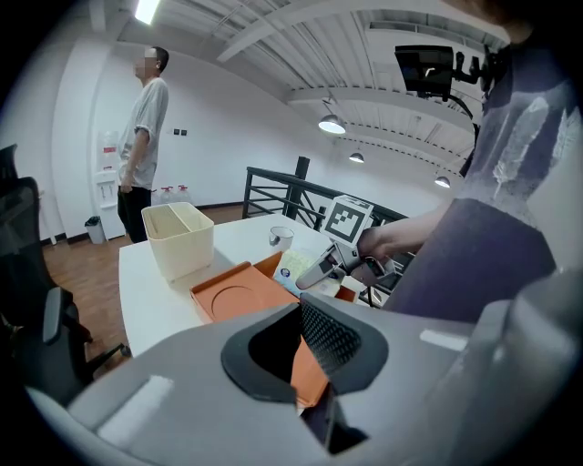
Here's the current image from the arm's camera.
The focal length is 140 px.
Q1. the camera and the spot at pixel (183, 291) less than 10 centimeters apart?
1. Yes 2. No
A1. 2.

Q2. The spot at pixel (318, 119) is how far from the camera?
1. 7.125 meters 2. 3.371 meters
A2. 2.

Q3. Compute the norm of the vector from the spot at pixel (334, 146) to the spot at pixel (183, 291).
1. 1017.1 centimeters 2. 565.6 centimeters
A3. 2.

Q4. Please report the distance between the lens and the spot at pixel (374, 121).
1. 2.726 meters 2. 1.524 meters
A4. 1.

